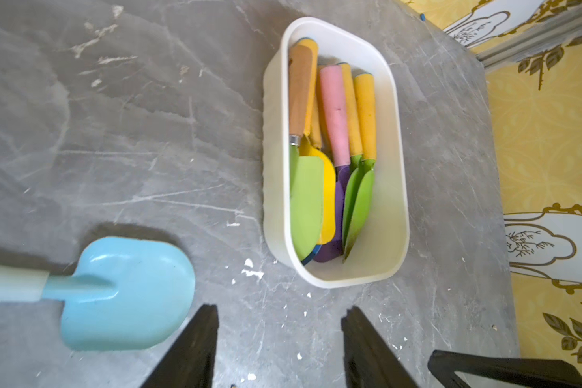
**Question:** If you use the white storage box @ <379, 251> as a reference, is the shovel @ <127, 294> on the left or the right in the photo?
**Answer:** left

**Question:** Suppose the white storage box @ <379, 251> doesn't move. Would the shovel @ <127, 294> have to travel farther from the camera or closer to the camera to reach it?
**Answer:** farther

